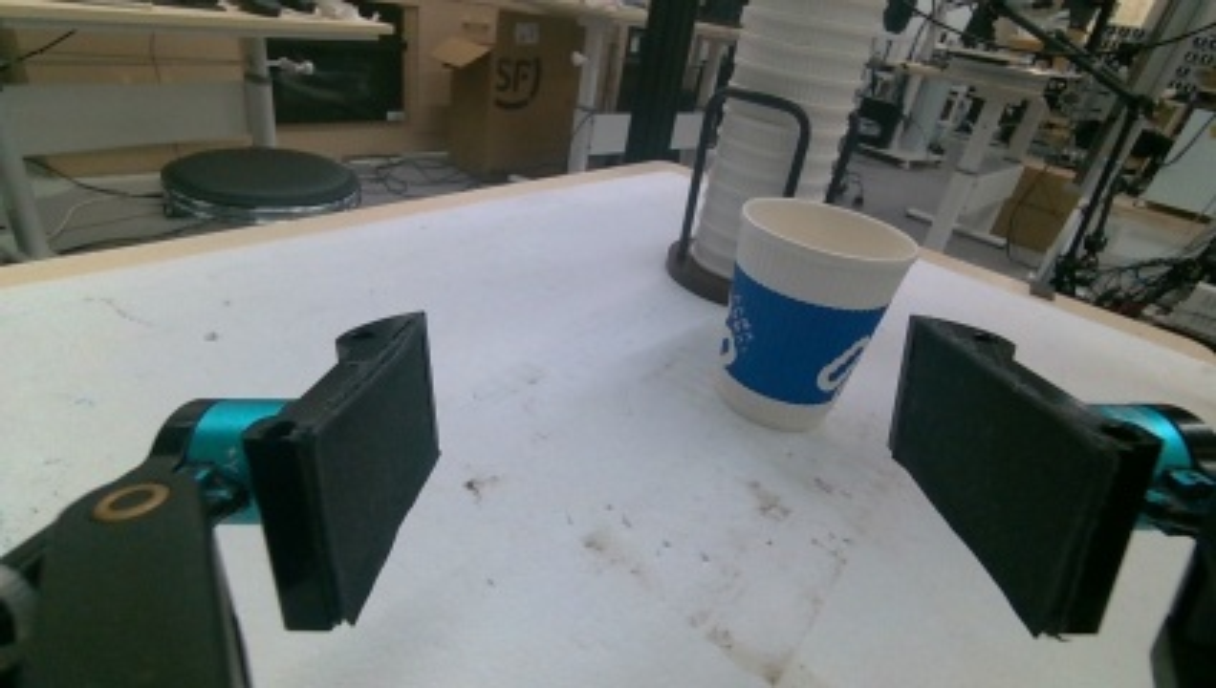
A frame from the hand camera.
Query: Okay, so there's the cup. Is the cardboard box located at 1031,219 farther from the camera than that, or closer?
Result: farther
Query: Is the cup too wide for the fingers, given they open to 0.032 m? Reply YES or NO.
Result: YES
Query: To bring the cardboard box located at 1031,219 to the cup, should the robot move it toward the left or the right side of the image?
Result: left
